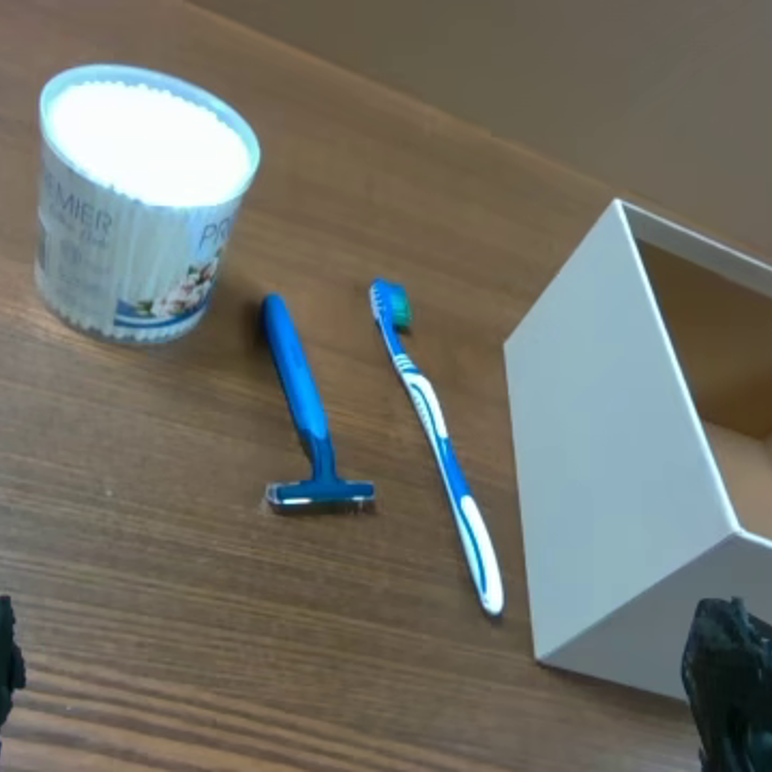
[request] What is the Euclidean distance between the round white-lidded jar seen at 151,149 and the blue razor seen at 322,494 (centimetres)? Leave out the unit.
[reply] 14.3
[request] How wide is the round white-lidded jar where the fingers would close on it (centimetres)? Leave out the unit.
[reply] 7.1
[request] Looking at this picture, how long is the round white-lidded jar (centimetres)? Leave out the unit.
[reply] 10.7
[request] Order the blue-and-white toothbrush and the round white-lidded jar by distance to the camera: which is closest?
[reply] round white-lidded jar
